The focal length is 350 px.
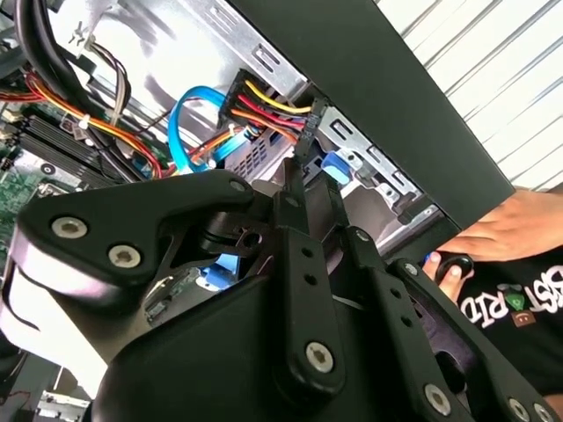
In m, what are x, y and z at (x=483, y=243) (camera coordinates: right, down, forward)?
(0.236, 0.040, 0.402)

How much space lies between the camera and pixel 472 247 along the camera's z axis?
404 millimetres

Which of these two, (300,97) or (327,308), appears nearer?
(327,308)

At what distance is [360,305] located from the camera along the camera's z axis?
96mm

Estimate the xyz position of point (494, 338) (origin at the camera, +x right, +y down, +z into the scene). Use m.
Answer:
(0.344, 0.209, 0.553)

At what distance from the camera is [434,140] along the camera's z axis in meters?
0.165

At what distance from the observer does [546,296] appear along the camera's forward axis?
0.539m

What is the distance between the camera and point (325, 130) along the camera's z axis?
0.527 feet

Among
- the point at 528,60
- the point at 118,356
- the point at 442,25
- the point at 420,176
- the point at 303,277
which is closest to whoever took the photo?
the point at 118,356

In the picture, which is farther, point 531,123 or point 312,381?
point 531,123

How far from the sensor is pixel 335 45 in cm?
13.5

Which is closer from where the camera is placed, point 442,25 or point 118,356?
point 118,356

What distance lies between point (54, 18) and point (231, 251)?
0.661 ft

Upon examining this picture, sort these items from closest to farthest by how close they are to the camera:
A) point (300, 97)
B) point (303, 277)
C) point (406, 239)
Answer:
1. point (303, 277)
2. point (300, 97)
3. point (406, 239)

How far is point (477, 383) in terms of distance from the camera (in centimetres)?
8.8

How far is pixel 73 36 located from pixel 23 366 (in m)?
0.307

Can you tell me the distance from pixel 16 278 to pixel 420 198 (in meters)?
0.181

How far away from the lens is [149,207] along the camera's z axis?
83 mm

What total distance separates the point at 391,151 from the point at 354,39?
0.056 m

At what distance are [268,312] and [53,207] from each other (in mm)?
50

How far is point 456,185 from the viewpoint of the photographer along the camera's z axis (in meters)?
0.183

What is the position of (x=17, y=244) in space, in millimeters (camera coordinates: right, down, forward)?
(-50, 7, 65)

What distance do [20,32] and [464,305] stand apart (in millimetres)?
670
